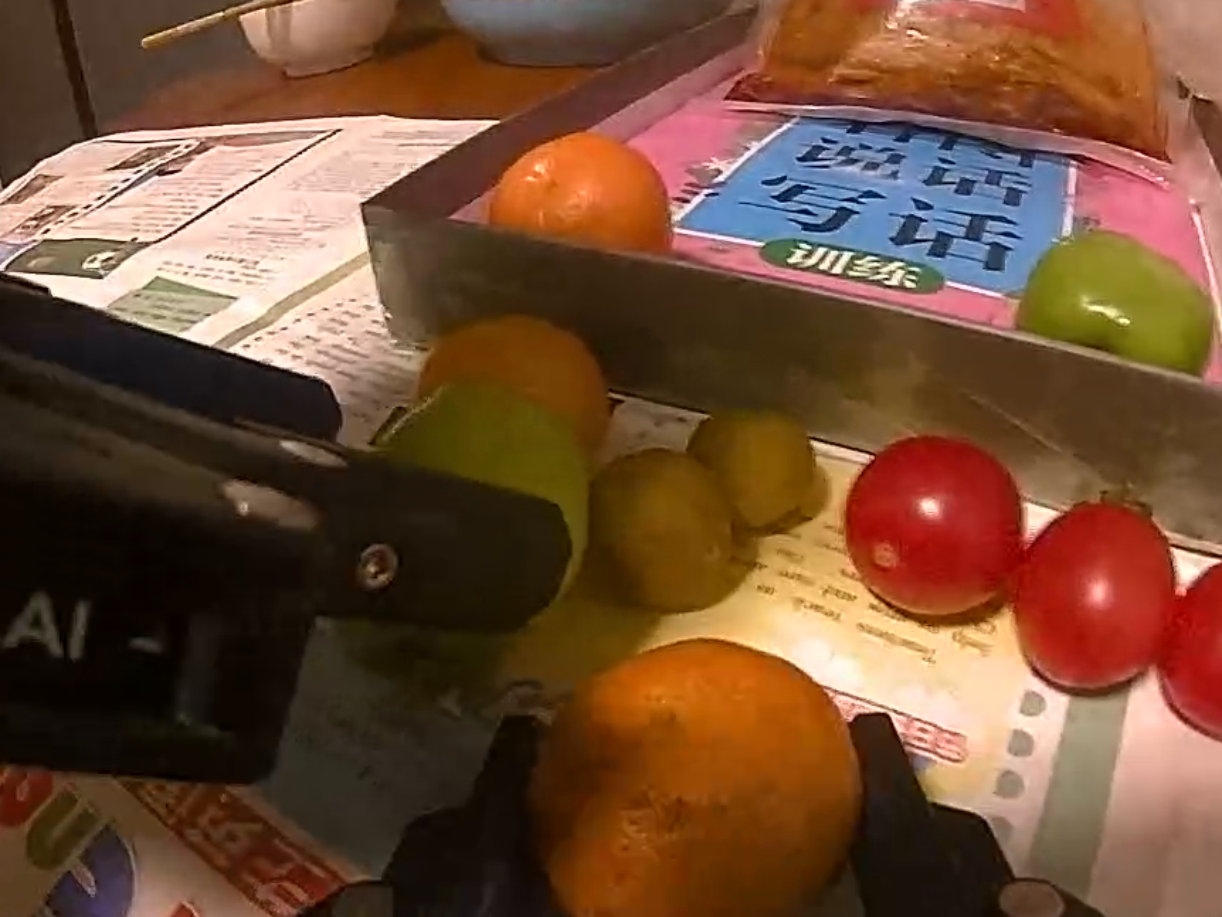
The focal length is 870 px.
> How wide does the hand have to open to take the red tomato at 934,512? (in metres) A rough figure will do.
0.03m.
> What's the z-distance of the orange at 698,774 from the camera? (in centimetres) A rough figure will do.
9cm.
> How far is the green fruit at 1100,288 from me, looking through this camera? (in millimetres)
153mm.
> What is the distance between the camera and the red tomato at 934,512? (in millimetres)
137mm.
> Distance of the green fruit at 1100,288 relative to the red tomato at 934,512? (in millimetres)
61mm.
